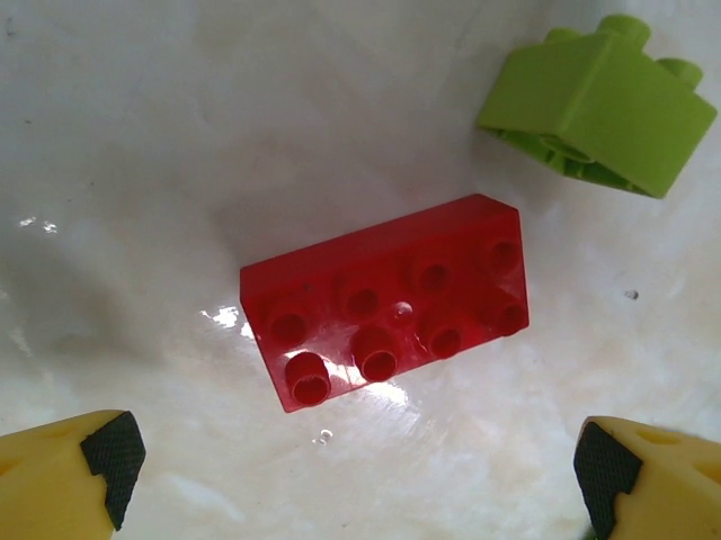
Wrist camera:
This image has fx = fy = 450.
Query: If the lime green brick near (597, 101) were pushed sideways until it fit snugly against the red eight-stud brick near (389, 298), which way would it travel in the photo, left or right?
Result: left
Query: Scanning the camera image from right to left, does the lime green brick near (597, 101) show up earlier than the gripper?
Result: yes
